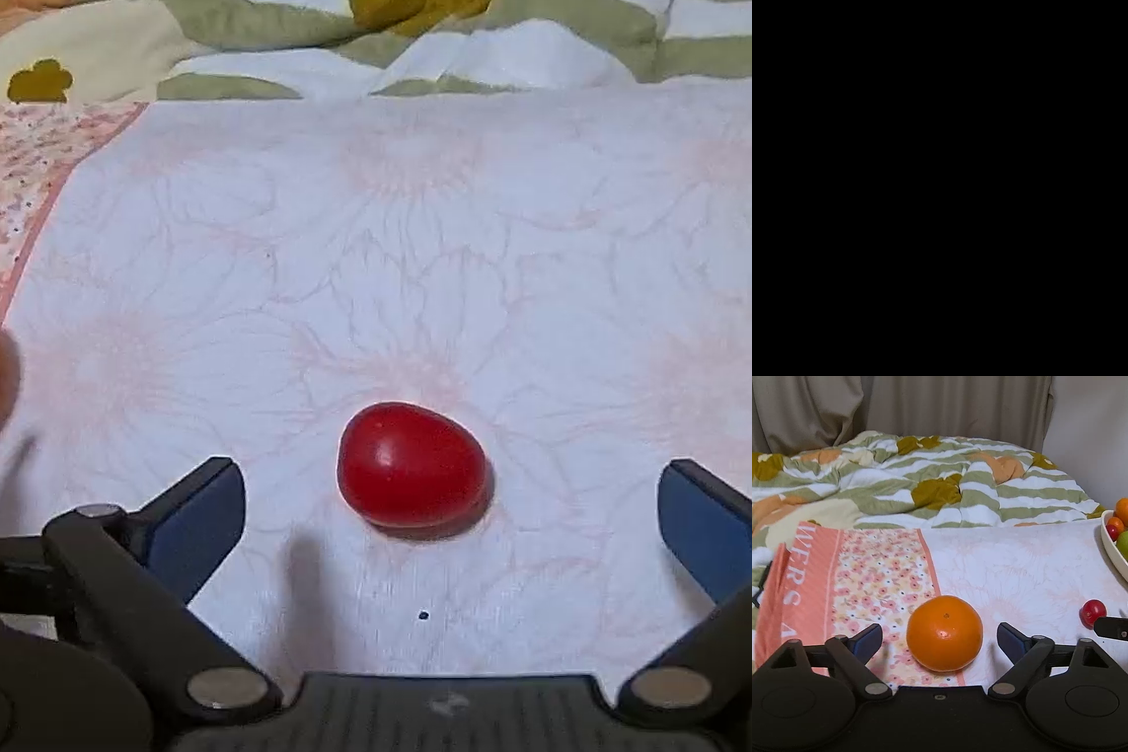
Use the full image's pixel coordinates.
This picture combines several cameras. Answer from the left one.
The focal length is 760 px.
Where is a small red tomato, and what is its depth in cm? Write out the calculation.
Location: (413, 466)
Edges: (337, 462), (494, 482)
Apparent size = sqrt((494 - 337)**2 + (482 - 462)**2) = 158 px
True size ~ 3.8 cm
Distance from the camera = focal length * true size / apparent size = 760 * 3.8 / 158 = 18.3 cm
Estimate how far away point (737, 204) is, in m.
0.226
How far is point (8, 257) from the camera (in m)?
0.260
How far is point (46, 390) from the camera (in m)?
0.221
